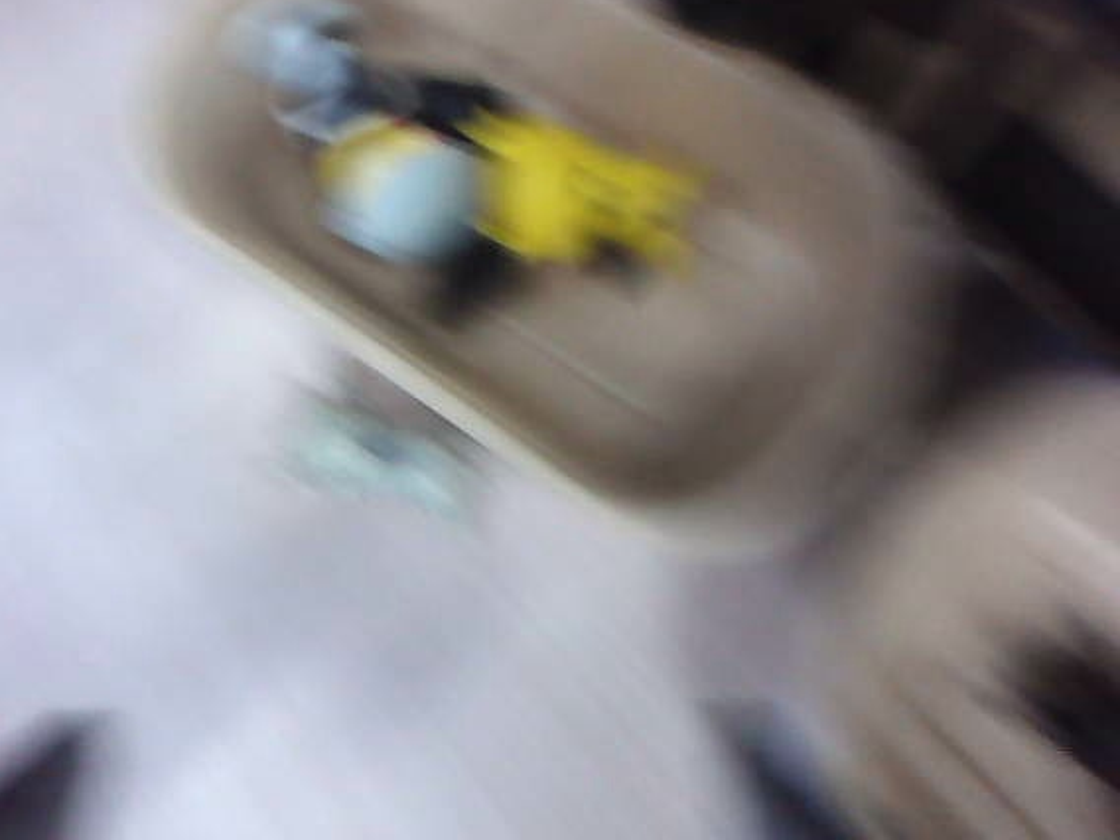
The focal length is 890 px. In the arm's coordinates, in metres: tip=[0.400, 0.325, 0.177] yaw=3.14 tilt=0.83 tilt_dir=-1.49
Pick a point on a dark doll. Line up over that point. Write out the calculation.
Dark doll: pixel (450, 103)
Going straight down, the gripper lands at: (521, 657)
Gap right in the image: about -0.017 m
Gap up in the image: about 0.139 m
Image right, in the arm's axes = (cos(yaw), sin(yaw)) = (cos(3.14), sin(3.14)) = (-1.000, 0.002)
Image up, in the arm's axes = (-sin(yaw), cos(yaw)) = (-0.002, -1.000)
Move = gap right * image right + gap up * image up = -0.017 * (-1.000, 0.002) + 0.139 * (-0.002, -1.000) = (0.017, -0.139) m
Goal = tip + move = (0.400, 0.325) + (0.017, -0.139) = (0.417, 0.186) m
Distance to move = sqrt(0.017^2 + (-0.139)^2) = 0.140 m
Lined up to begin with (within 0.02 m)? 0.140 >= 0.02, so no
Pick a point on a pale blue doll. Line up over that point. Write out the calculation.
Pale blue doll: pixel (399, 190)
Going straight down, the gripper lands at: (521, 657)
Gap right in the image: about -0.029 m
Gap up in the image: about 0.114 m
Image right, in the arm's axes = (cos(yaw), sin(yaw)) = (cos(3.14), sin(3.14)) = (-1.000, 0.002)
Image up, in the arm's axes = (-sin(yaw), cos(yaw)) = (-0.002, -1.000)
Move = gap right * image right + gap up * image up = -0.029 * (-1.000, 0.002) + 0.114 * (-0.002, -1.000) = (0.029, -0.114) m
Goal = tip + move = (0.400, 0.325) + (0.029, -0.114) = (0.429, 0.211) m
Distance to move = sqrt(0.029^2 + (-0.114)^2) = 0.118 m
Lined up to begin with (within 0.02 m)? 0.118 >= 0.02, so no
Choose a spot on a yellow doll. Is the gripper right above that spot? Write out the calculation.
Yellow doll: pixel (578, 198)
Going straight down, the gripper lands at: (521, 657)
Gap right in the image: about 0.016 m
Gap up in the image: about 0.112 m
Image right, in the arm's axes = (cos(yaw), sin(yaw)) = (cos(3.14), sin(3.14)) = (-1.000, 0.002)
Image up, in the arm's axes = (-sin(yaw), cos(yaw)) = (-0.002, -1.000)
Move = gap right * image right + gap up * image up = 0.016 * (-1.000, 0.002) + 0.112 * (-0.002, -1.000) = (-0.016, -0.112) m
Goal = tip + move = (0.400, 0.325) + (-0.016, -0.112) = (0.384, 0.213) m
Distance to move = sqrt((-0.016)^2 + (-0.112)^2) = 0.113 m
Lined up (within 0.02 m)? 0.113 >= 0.02, so no
